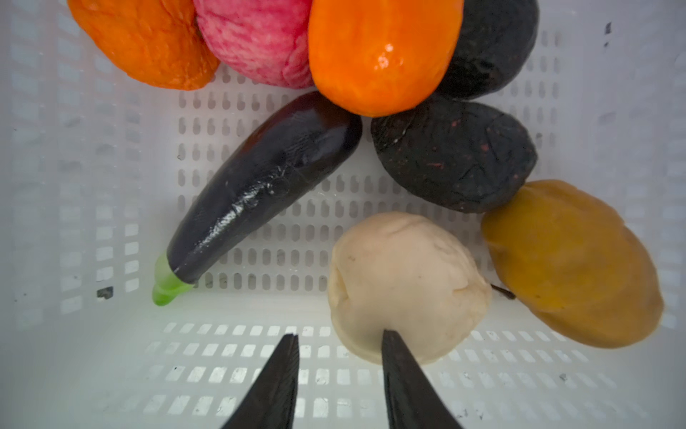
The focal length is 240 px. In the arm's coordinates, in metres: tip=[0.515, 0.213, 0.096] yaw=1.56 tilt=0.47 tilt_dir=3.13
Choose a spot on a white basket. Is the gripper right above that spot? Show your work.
White basket: pixel (74, 186)
Where the gripper would land: (336, 327)
Offset right in the picture ≈ -0.124 m
Offset up in the picture ≈ 0.061 m
Picture right, in the arm's axes = (cos(yaw), sin(yaw)) = (cos(1.56), sin(1.56)) = (0.011, 1.000)
Picture up, in the arm's axes = (-sin(yaw), cos(yaw)) = (-1.000, 0.011)
Move = offset right × picture right + offset up × picture up = -0.124 × (0.011, 1.000) + 0.061 × (-1.000, 0.011) = (-0.062, -0.123) m
Goal = tip + move = (0.515, 0.213) + (-0.062, -0.123) = (0.453, 0.090) m
Length of the move = √((-0.062)² + (-0.123)²) = 0.138 m
Lined up (within 0.02 m)? 0.138 ≥ 0.02, so no
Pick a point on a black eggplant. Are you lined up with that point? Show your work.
Black eggplant: pixel (267, 186)
Where the gripper would land: (336, 327)
Offset right in the picture ≈ -0.035 m
Offset up in the picture ≈ 0.061 m
Picture right, in the arm's axes = (cos(yaw), sin(yaw)) = (cos(1.56), sin(1.56)) = (0.011, 1.000)
Picture up, in the arm's axes = (-sin(yaw), cos(yaw)) = (-1.000, 0.011)
Move = offset right × picture right + offset up × picture up = -0.035 × (0.011, 1.000) + 0.061 × (-1.000, 0.011) = (-0.061, -0.034) m
Goal = tip + move = (0.515, 0.213) + (-0.061, -0.034) = (0.454, 0.179) m
Length of the move = √((-0.061)² + (-0.034)²) = 0.070 m
Lined up (within 0.02 m)? 0.070 ≥ 0.02, so no
